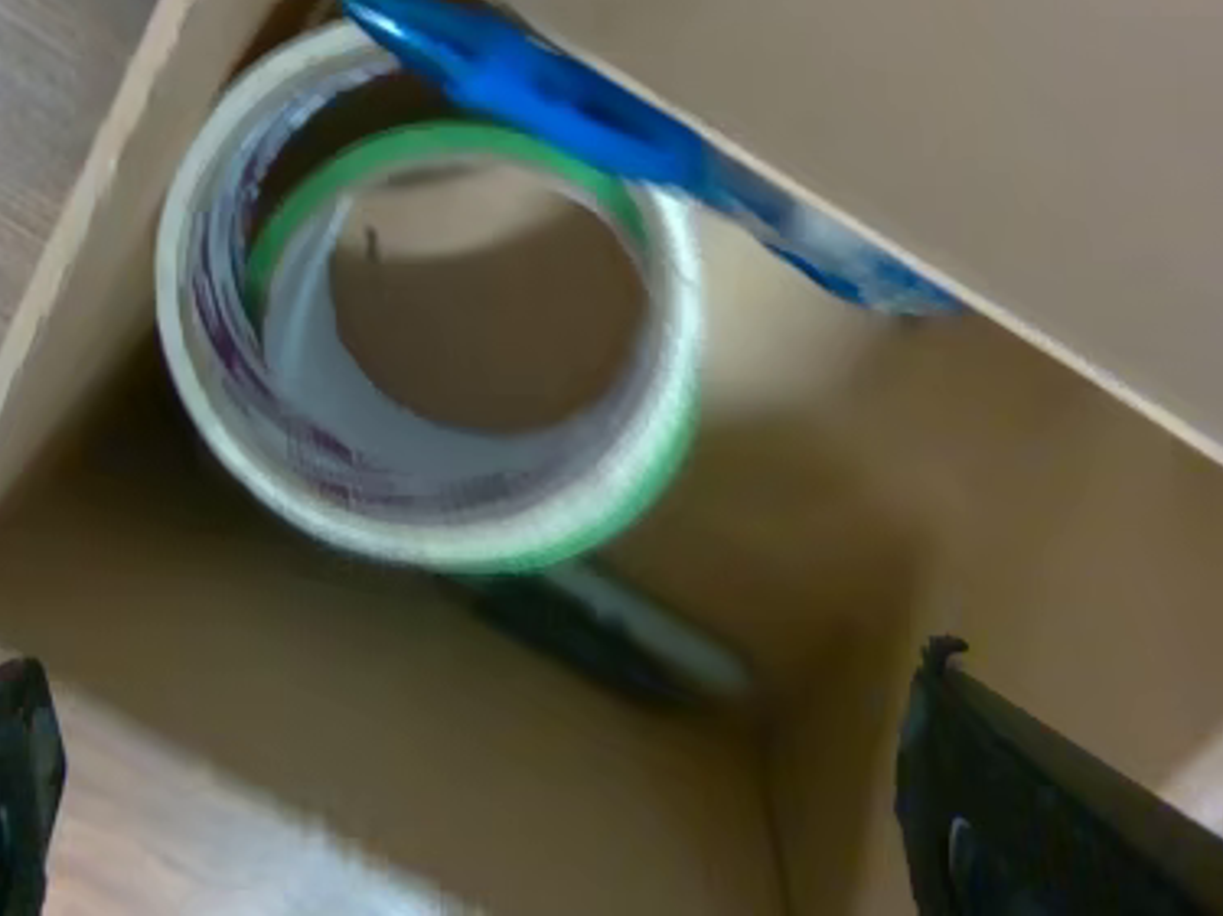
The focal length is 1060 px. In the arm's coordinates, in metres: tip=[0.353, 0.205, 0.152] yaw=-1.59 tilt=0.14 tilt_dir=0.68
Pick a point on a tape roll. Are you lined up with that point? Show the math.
Tape roll: at (409, 490)
Going straight down, the gripper lands at: (547, 259)
Gap right in the image ≈ -0.022 m
Gap up in the image ≈ -0.027 m
Image right, in the arm's axes = (cos(yaw), sin(yaw)) = (cos(-1.59), sin(-1.59)) = (-0.019, -1.000)
Image up, in the arm's axes = (-sin(yaw), cos(yaw)) = (1.000, -0.019)
Move = gap right * image right + gap up * image up = -0.022 * (-0.019, -1.000) + (-0.027) * (1.000, -0.019) = (-0.027, 0.023) m
Goal = tip + move = (0.353, 0.205) + (-0.027, 0.023) = (0.326, 0.228) m
Distance to move = sqrt((-0.027)^2 + 0.023^2) = 0.035 m
Lined up (within 0.02 m)? 0.035 >= 0.02, so no
